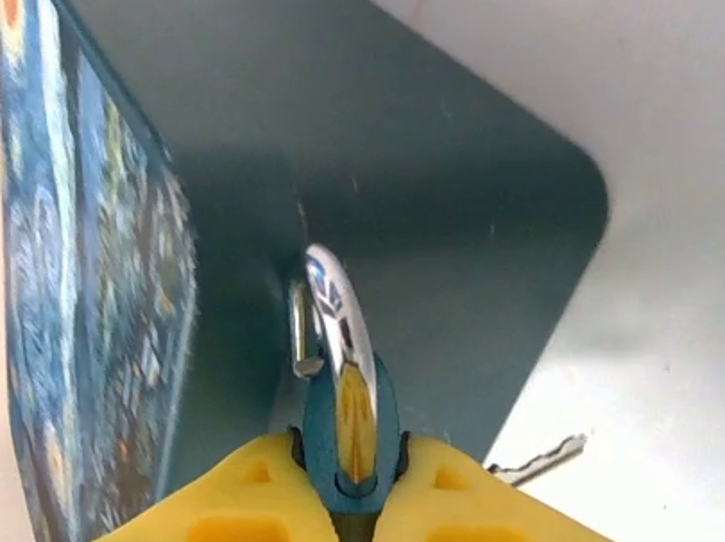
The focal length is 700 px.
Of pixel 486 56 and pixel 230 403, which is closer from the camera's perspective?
pixel 230 403

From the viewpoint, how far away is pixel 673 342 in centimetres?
11.1

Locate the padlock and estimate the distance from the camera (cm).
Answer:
(351, 421), 8.0 cm

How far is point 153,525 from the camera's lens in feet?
0.233

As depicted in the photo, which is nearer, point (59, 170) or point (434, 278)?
point (434, 278)

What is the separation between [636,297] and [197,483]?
75mm

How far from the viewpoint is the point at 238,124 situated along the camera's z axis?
91 mm

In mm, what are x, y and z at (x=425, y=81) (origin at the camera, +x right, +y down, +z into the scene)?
(11, -35, 127)

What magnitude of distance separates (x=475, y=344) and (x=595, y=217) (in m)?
0.029

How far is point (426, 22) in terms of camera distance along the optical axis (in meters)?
0.149

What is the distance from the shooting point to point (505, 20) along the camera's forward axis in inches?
5.14

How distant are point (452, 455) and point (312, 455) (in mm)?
17

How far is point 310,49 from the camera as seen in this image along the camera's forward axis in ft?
0.406

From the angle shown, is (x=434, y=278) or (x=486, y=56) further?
(x=486, y=56)

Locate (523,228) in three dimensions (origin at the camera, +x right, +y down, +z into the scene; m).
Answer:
(0.024, -0.007, 0.107)

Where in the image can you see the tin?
[391,142]

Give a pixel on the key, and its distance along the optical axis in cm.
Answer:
(541, 458), 13.8 cm

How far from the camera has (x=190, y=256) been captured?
79 mm

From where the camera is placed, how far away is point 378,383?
0.273 feet

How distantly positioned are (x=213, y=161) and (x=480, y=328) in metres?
0.055
